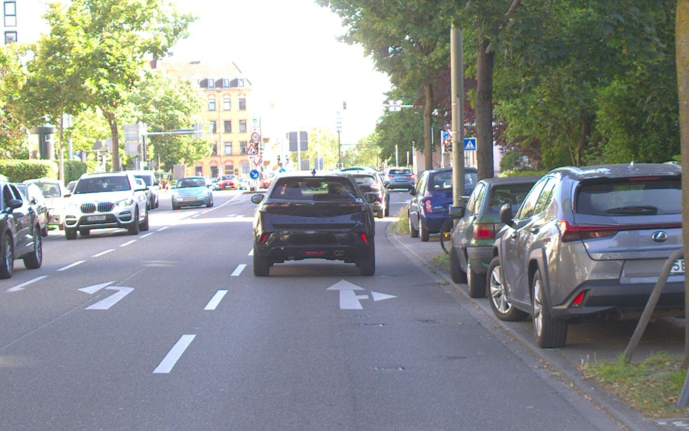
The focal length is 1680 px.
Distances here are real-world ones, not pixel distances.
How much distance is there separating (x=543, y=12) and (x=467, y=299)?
23.2ft

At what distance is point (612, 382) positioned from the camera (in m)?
11.9

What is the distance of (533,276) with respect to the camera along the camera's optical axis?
49.9ft

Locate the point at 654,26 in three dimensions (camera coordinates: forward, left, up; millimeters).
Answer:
(21319, -3944, 2388)

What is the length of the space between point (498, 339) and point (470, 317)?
2315mm

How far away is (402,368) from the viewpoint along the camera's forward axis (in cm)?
1321

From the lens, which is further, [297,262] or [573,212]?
[297,262]

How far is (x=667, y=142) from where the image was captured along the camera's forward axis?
2868 centimetres

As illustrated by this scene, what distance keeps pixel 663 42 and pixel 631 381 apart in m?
10.5

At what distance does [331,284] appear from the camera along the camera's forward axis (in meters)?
22.6

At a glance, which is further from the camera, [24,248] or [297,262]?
[24,248]

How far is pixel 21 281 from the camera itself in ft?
82.1

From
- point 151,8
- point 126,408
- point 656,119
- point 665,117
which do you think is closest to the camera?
point 126,408

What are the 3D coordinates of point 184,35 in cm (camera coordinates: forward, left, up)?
(6741, 646, 722)

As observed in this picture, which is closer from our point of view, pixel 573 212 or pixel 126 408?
pixel 126 408

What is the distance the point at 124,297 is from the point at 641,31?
287 inches

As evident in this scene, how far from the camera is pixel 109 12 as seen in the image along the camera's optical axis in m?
67.2

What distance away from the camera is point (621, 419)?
34.4 ft

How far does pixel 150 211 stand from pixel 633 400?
1288 inches

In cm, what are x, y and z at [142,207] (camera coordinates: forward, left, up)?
(4277, 516, 19)

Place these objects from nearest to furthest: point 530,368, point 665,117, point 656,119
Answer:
point 530,368 → point 665,117 → point 656,119

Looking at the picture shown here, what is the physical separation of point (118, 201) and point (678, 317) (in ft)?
99.2

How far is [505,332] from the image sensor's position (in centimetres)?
1608
